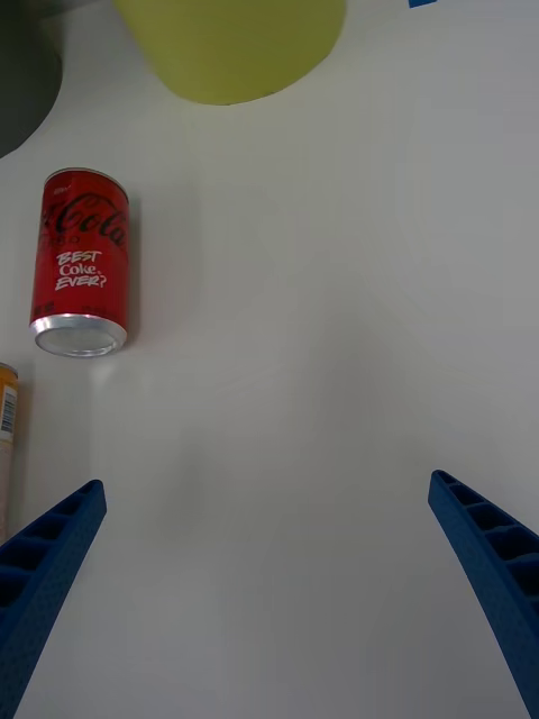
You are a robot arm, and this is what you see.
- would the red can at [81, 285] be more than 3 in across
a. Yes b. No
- b
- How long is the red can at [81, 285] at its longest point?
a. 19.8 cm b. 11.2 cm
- b
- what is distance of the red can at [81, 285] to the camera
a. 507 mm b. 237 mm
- b
